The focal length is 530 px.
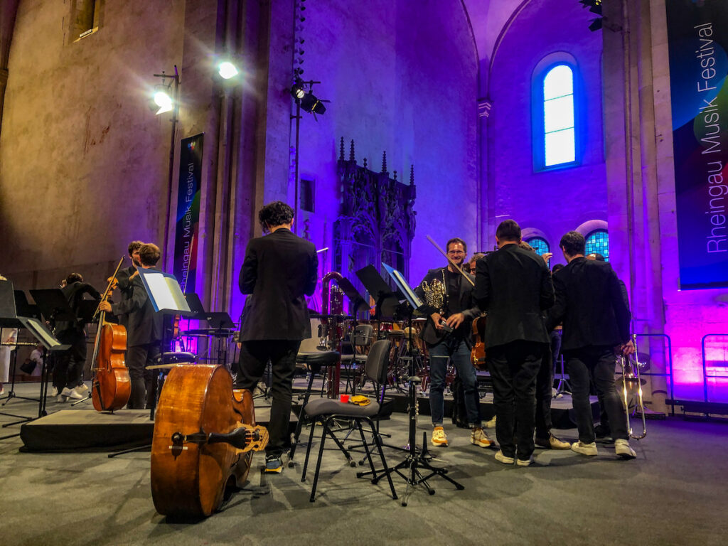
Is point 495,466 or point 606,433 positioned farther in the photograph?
point 606,433

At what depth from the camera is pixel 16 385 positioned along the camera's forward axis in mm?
9766

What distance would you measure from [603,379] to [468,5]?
17.2 m

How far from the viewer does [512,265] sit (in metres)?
4.13

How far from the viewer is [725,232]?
6.60m

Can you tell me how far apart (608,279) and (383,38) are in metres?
12.6

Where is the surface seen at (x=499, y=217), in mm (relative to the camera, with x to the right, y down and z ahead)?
(4676, -1902, 18391)

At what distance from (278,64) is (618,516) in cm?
1044

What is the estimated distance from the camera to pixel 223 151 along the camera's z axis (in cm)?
1074

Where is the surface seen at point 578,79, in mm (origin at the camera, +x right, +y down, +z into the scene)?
(6897, -6234, 17141)

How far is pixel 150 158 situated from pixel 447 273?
33.1ft

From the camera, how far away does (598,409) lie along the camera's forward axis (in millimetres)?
6465

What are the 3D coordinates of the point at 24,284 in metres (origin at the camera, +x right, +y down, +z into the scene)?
(-9.77, 0.34, 15.34)

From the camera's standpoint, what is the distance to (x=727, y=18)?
6840 millimetres

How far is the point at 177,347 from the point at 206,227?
101 inches

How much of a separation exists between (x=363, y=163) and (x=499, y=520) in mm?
11904

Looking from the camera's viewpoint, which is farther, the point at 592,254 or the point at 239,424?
the point at 592,254

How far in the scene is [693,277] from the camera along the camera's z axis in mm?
6840

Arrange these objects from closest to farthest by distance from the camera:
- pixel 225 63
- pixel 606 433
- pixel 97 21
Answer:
pixel 606 433, pixel 225 63, pixel 97 21

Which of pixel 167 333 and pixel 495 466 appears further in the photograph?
pixel 167 333

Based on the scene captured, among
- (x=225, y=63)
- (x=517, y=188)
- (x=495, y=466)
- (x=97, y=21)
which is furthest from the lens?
(x=517, y=188)

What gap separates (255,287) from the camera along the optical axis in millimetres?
3916

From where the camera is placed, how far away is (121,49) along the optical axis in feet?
46.0
